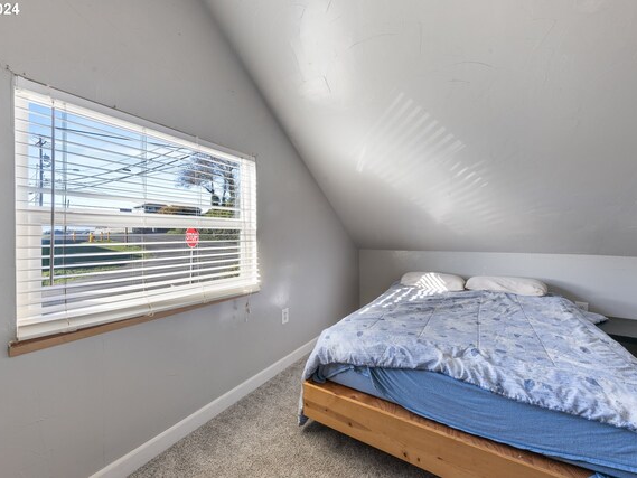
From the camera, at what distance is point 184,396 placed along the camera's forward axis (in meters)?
1.59

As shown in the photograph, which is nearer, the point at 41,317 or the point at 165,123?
the point at 41,317

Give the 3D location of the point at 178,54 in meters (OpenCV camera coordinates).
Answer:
(-0.77, -1.02, 1.55)

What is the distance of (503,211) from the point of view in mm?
2206

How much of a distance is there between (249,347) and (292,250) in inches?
32.6

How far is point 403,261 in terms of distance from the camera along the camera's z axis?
327cm

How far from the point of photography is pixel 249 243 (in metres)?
2.02

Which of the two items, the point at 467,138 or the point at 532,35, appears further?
the point at 467,138

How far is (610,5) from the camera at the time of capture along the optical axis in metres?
1.08

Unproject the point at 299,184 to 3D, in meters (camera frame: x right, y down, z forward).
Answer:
(-0.16, -0.49, 2.46)

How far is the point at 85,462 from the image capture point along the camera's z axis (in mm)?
1217

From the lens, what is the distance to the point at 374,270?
3.47 metres

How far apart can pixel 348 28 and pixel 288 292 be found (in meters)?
1.86

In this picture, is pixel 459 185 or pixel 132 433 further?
pixel 459 185

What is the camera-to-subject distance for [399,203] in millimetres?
2518

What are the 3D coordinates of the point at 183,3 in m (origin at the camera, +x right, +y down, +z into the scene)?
(-0.75, -1.31, 1.58)

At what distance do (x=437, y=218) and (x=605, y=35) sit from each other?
5.09 feet

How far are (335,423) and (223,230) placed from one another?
1322mm

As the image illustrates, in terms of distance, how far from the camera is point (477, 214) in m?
2.32

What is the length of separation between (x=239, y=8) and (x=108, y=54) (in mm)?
783

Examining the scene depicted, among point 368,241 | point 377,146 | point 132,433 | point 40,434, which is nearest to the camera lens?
point 40,434

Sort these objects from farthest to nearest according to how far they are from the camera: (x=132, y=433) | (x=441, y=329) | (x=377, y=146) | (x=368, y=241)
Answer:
(x=368, y=241) > (x=377, y=146) > (x=441, y=329) > (x=132, y=433)

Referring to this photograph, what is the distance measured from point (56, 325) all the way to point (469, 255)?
10.4 ft
